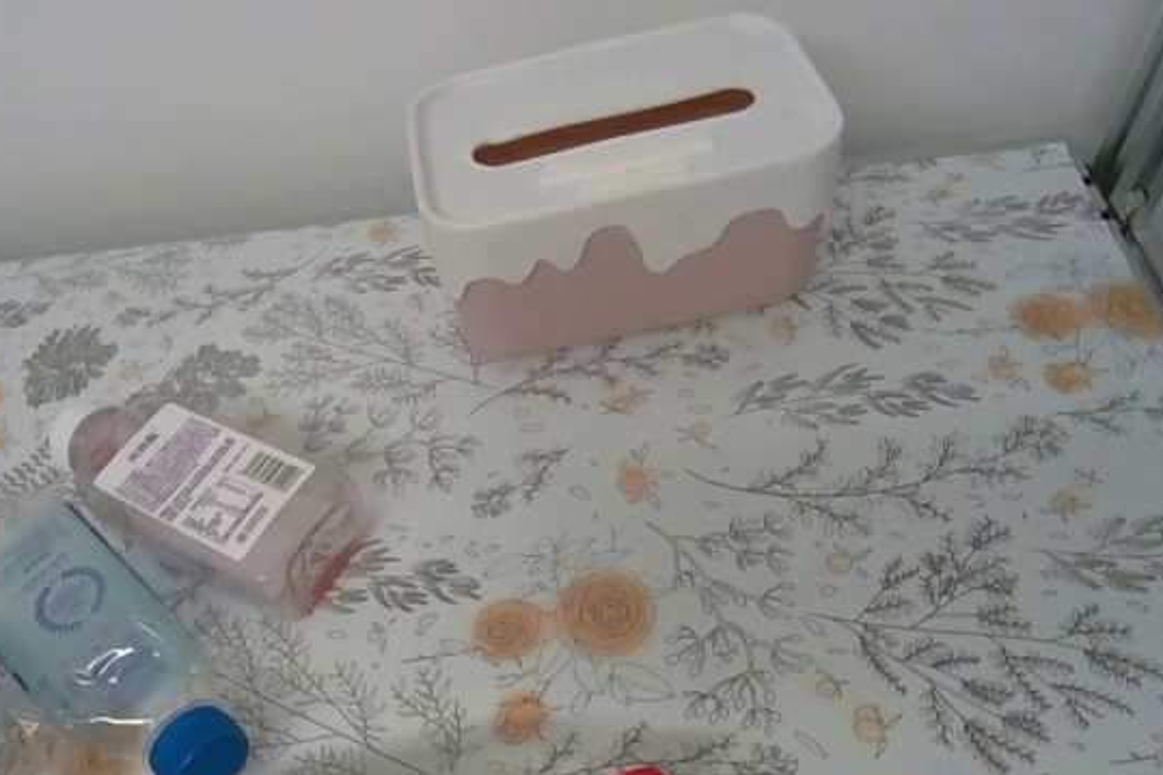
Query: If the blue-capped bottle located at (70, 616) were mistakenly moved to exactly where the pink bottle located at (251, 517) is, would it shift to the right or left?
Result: Right
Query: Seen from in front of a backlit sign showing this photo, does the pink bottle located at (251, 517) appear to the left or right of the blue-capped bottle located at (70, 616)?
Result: Right
